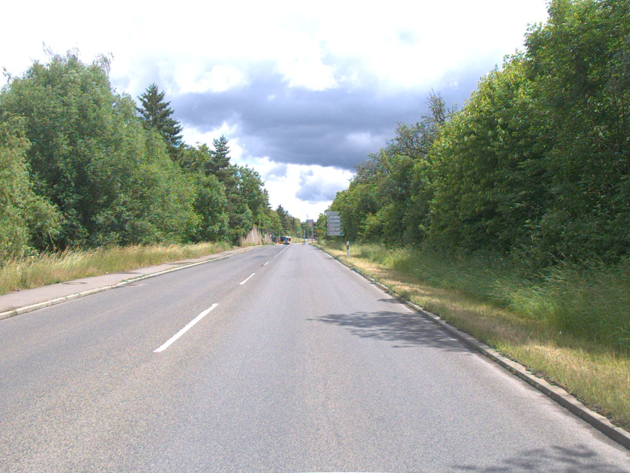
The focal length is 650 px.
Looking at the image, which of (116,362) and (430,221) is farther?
(430,221)

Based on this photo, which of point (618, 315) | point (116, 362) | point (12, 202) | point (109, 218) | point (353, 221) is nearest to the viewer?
point (116, 362)

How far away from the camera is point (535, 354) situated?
7588 mm

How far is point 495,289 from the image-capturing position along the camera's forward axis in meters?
14.2

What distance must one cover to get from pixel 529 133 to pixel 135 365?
15.5m

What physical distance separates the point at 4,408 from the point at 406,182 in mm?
40768

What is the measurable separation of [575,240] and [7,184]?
17456 millimetres

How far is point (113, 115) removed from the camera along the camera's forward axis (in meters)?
41.6

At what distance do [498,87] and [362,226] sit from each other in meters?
47.3

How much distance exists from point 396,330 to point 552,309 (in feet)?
10.4

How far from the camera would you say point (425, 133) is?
45.0 meters

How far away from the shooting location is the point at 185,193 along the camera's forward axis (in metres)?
44.3

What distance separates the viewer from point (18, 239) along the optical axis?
23000mm

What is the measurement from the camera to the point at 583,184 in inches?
626

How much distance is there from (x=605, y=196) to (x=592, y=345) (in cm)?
740

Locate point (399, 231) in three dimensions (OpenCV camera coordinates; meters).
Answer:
(5.76, -0.32, 43.81)

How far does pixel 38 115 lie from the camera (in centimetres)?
3558

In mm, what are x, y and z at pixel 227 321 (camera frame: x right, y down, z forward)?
(-1573, 1465, 11640)

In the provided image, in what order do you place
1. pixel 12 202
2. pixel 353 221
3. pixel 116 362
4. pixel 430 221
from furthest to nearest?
pixel 353 221 → pixel 430 221 → pixel 12 202 → pixel 116 362

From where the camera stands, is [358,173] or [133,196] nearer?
[133,196]

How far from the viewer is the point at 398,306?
1411 centimetres

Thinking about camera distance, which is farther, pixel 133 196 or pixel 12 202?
pixel 133 196

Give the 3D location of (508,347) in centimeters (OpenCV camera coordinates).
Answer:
(245, 135, 818)
